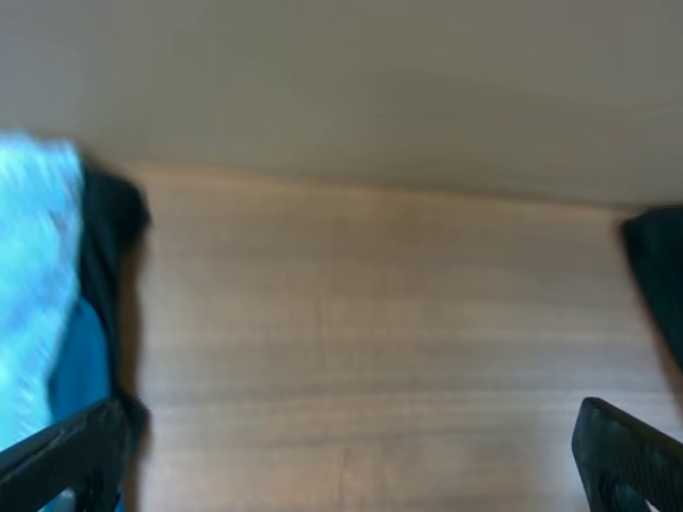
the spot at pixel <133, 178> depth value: 49.1 cm
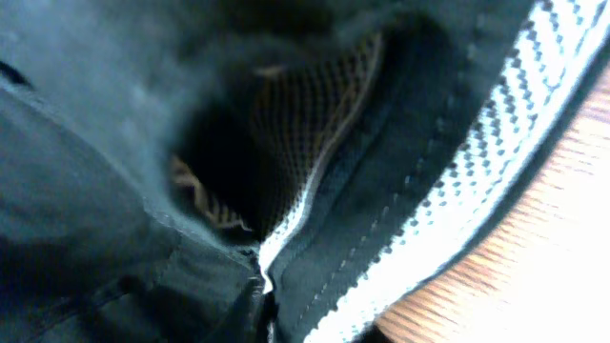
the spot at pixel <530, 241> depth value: 7.5 cm
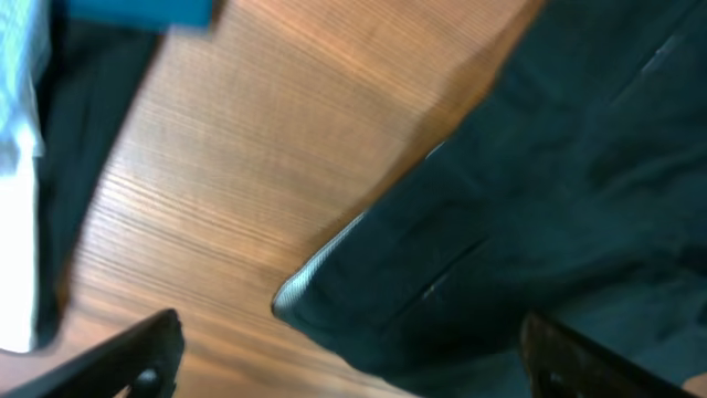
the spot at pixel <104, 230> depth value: 23.5 cm
